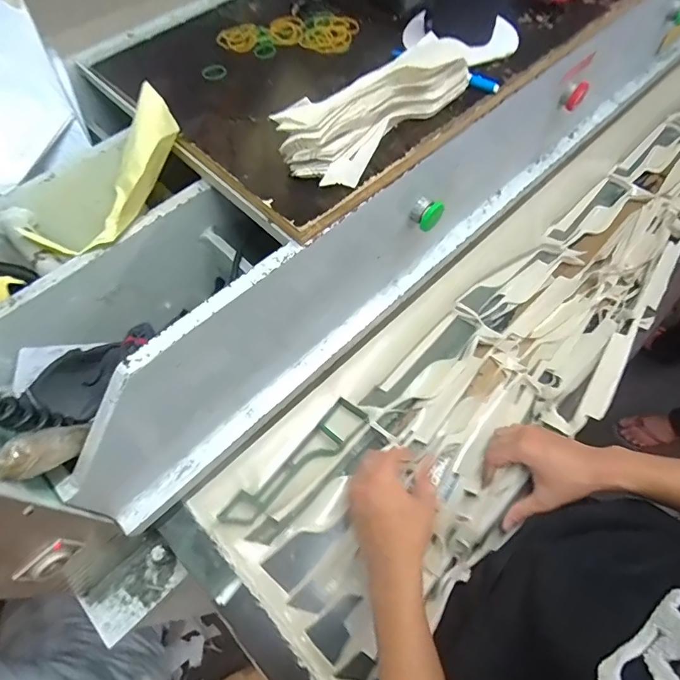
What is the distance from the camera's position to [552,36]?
1.783 ft

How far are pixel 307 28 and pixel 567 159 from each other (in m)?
0.502

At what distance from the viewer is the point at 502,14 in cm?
55.6

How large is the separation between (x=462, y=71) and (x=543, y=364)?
39.8 cm

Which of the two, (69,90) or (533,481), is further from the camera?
(69,90)

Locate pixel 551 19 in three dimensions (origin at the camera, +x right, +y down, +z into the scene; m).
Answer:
(0.271, -0.411, 0.571)

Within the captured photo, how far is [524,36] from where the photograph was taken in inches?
21.53

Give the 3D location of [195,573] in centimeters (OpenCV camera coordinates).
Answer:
(-17.2, 27.9, 53.2)

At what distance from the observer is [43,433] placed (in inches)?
14.50

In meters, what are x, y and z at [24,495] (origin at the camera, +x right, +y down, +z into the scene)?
(-0.251, 0.123, 0.354)

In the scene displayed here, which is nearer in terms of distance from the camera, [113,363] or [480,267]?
[113,363]

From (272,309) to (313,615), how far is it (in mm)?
411

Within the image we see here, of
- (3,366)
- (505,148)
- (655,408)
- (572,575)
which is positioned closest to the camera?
(572,575)

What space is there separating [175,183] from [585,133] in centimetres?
71.0

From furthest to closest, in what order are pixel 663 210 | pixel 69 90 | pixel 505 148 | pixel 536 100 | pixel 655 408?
pixel 655 408, pixel 505 148, pixel 536 100, pixel 663 210, pixel 69 90

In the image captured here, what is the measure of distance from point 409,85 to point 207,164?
0.719 feet

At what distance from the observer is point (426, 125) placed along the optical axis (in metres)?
0.466

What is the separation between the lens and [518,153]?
1.093 metres

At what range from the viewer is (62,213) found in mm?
528

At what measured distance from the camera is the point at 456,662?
1.390 feet

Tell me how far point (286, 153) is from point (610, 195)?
671 millimetres

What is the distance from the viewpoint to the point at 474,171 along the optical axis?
1194mm

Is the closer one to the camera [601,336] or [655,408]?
[601,336]
